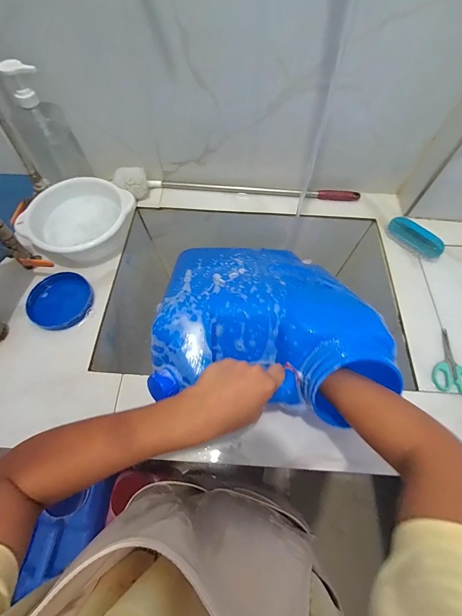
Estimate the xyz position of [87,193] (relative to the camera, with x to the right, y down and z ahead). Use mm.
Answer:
(-315, -251, 616)

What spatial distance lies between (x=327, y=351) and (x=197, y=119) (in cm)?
54.1

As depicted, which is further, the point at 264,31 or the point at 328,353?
the point at 264,31

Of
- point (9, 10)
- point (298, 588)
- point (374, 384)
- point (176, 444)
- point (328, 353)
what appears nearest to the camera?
point (298, 588)

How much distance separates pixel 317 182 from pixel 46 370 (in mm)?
710

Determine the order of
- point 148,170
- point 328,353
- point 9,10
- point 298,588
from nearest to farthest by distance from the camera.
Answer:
point 298,588, point 328,353, point 9,10, point 148,170

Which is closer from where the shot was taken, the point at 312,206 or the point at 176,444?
the point at 176,444

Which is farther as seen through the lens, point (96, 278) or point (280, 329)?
point (96, 278)

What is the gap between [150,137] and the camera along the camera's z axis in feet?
2.049

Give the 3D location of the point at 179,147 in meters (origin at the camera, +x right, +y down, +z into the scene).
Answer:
(-0.120, -0.369, 0.648)

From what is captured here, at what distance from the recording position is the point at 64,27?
18.29 inches

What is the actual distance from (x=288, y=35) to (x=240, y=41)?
0.082m

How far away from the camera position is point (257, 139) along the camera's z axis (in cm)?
60.4

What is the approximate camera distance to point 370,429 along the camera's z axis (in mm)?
315

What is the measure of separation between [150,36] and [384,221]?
0.598 m

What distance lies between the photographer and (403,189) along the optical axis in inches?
26.89

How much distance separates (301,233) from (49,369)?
0.657 m

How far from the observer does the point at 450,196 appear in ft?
2.045

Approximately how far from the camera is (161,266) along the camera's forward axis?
79.8 centimetres

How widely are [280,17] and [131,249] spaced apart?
511 millimetres

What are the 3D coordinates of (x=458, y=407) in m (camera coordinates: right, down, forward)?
(0.382, 0.167, 0.506)

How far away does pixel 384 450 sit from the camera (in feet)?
0.982

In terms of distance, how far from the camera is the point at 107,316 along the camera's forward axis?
585 millimetres
